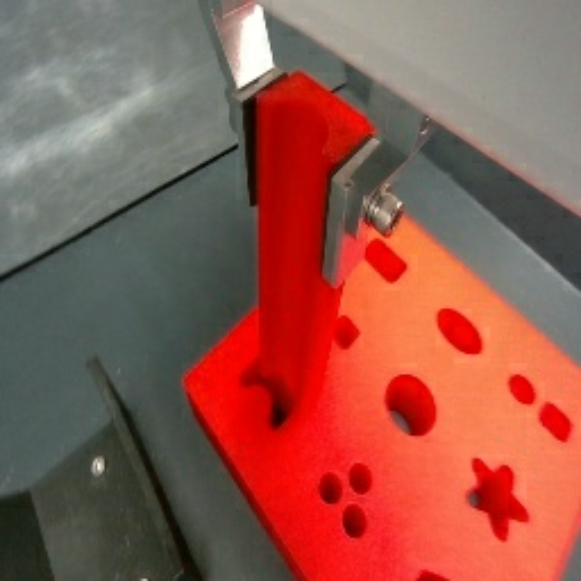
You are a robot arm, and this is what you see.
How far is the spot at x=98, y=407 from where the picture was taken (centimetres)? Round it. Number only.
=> 30
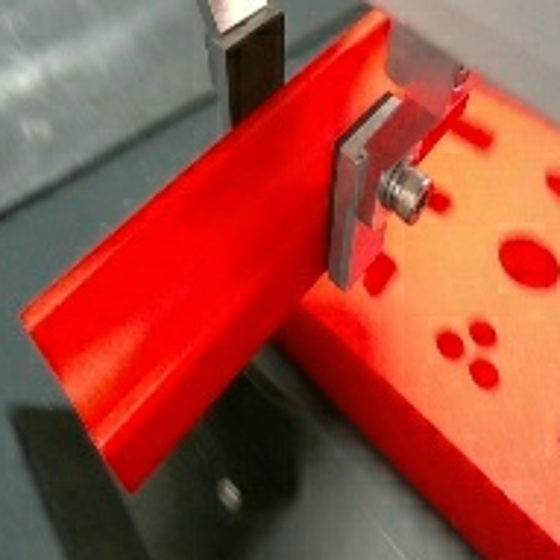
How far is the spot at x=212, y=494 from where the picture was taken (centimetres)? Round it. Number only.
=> 25
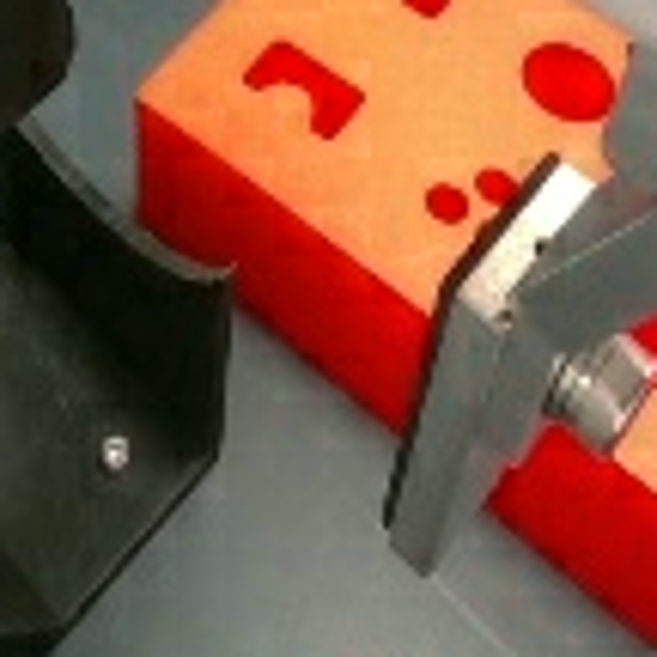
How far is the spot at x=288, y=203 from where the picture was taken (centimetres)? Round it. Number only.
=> 34
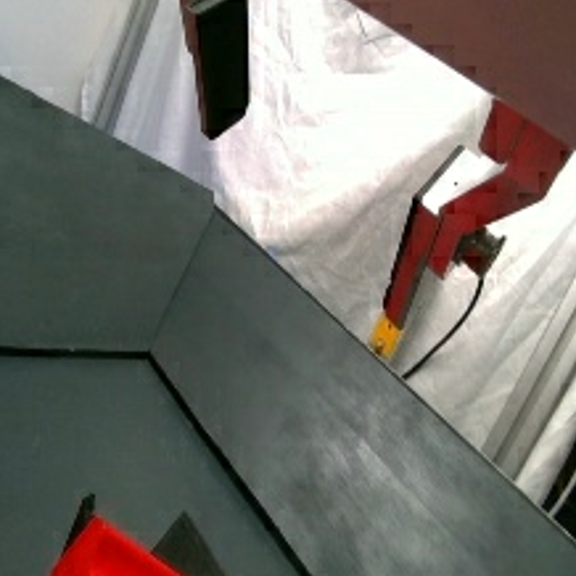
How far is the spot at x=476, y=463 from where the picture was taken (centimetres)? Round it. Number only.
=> 45
